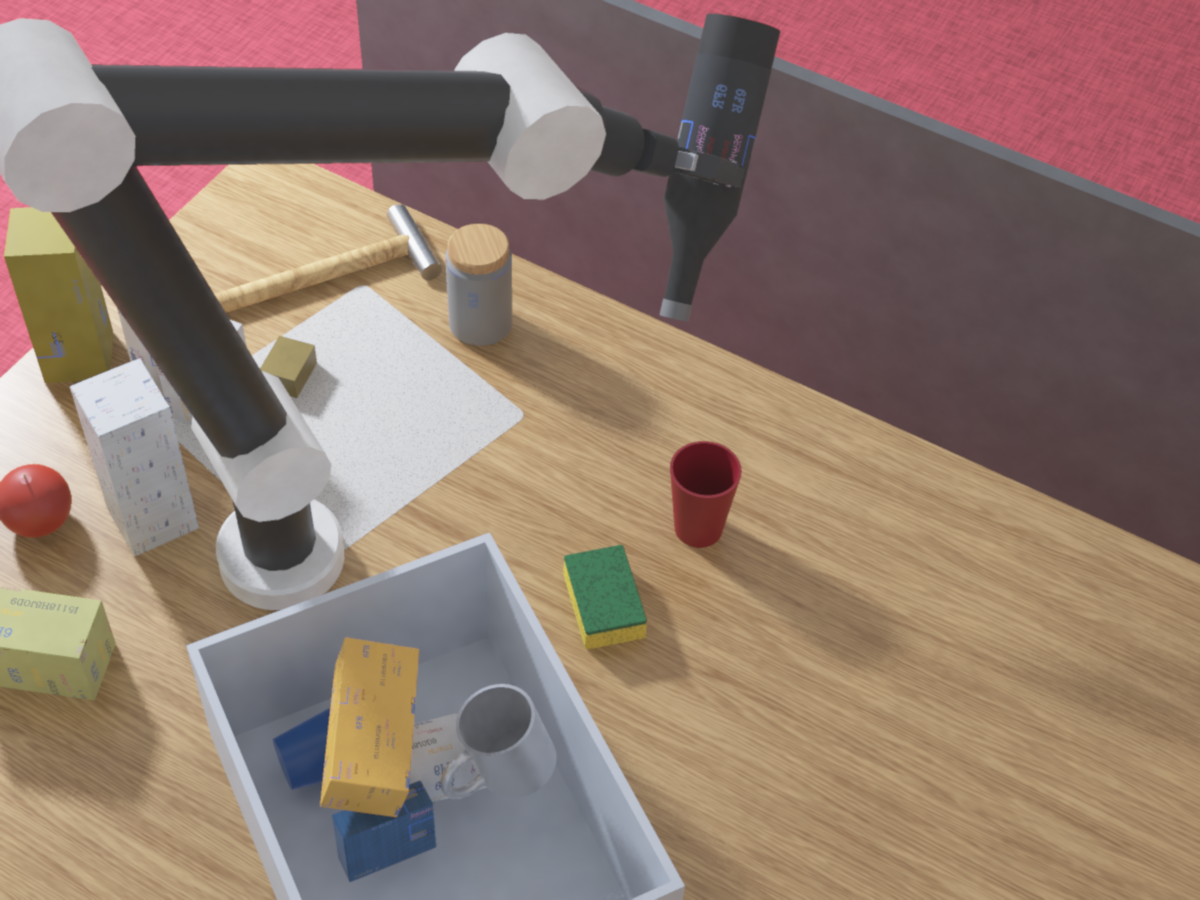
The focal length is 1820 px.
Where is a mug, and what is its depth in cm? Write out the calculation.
Location: (497, 731)
Endpoints: (497, 684), (498, 795)
Size in pixels = sqrt((498 - 497)^2 + (795 - 684)^2) = 111 px
Real size: about 9.9 cm
Depth = focal length * real size / size in pixels = 1820 * 9.9 / 111 = 162.3 cm
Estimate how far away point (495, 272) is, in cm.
202.2
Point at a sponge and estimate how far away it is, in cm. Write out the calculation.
Location: (604, 597)
Endpoints: (591, 550), (618, 642)
Size in pixels = sqrt((618 - 591)^2 + (642 - 550)^2) = 96 px
Real size: about 10.3 cm
Depth = focal length * real size / size in pixels = 1820 * 10.3 / 96 = 195.3 cm
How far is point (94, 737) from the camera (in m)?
1.778
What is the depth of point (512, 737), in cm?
167.4
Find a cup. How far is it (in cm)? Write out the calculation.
Location: (703, 478)
Endpoints: (706, 441), (706, 546)
Size in pixels = 546 - 441 = 105 px
Real size: about 11.4 cm
Depth = focal length * real size / size in pixels = 1820 * 11.4 / 105 = 197.6 cm
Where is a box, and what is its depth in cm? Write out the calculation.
Location: (136, 456)
Endpoints: (95, 470), (178, 444)
Size in pixels = sqrt((178 - 95)^2 + (470 - 444)^2) = 87 px
Real size: about 9.0 cm
Depth = focal length * real size / size in pixels = 1820 * 9.0 / 87 = 188.3 cm
